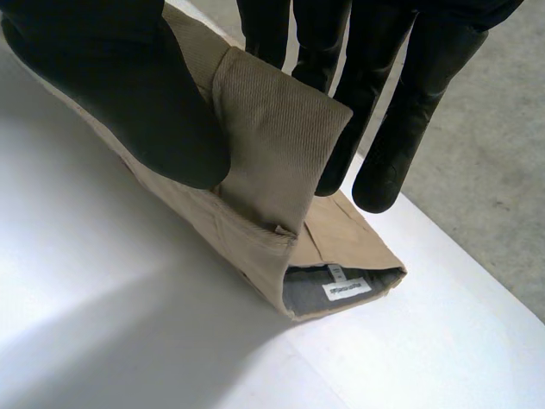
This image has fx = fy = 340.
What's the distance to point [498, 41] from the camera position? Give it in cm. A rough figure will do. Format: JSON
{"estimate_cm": 58}

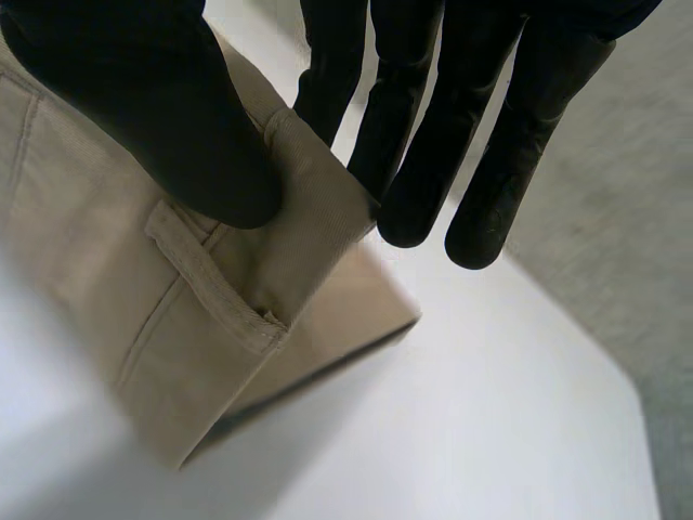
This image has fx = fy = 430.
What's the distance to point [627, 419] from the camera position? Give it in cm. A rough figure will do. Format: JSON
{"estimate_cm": 55}

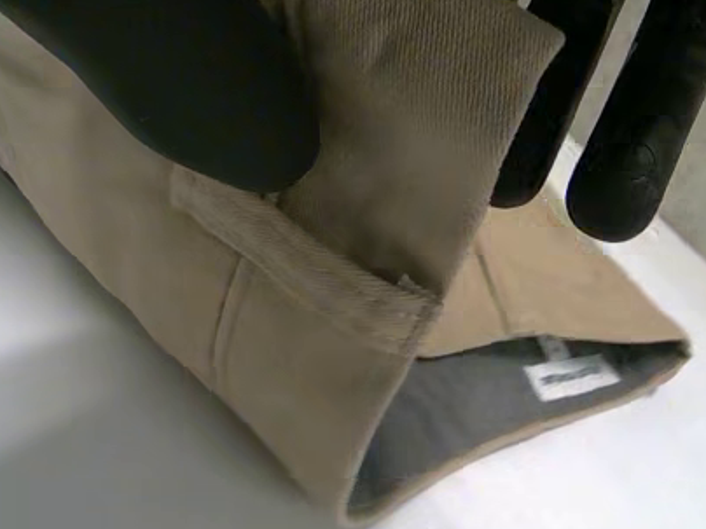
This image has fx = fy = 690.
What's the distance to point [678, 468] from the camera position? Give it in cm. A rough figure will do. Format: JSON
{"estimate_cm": 31}

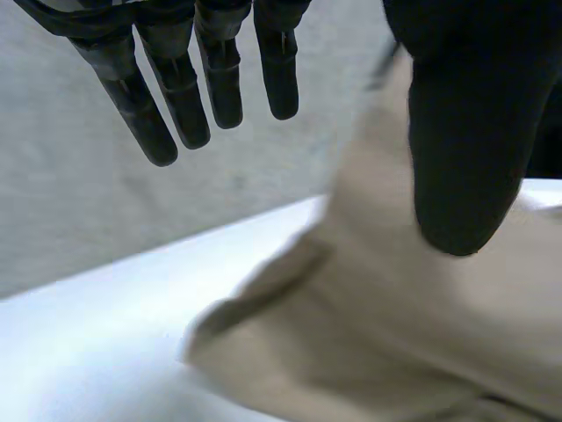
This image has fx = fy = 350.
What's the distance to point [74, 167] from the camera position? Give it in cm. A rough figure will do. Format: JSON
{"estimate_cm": 48}

